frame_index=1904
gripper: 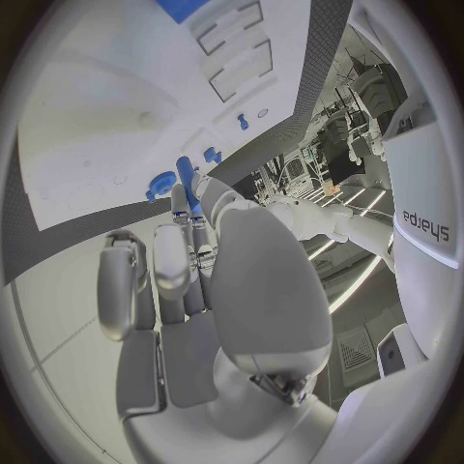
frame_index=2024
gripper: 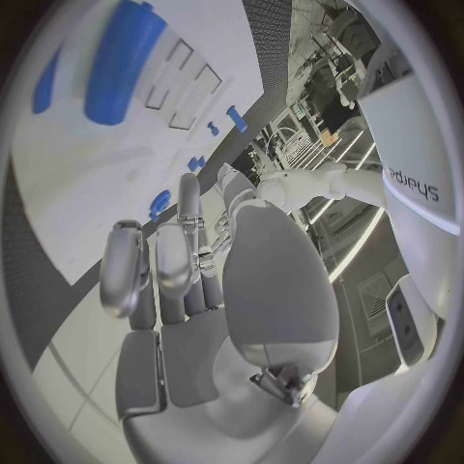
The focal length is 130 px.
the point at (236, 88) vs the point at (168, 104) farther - the point at (236, 88)
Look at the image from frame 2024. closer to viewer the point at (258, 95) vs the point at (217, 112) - the point at (217, 112)
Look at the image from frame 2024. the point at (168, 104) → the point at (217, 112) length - 11.7 cm
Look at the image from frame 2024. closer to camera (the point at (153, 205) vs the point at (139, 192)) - the point at (139, 192)
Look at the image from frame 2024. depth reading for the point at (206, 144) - 26.2 cm
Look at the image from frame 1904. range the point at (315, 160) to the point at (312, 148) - 27.2 cm
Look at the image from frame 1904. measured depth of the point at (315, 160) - 275.9 cm
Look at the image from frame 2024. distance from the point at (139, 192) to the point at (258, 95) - 31.5 cm
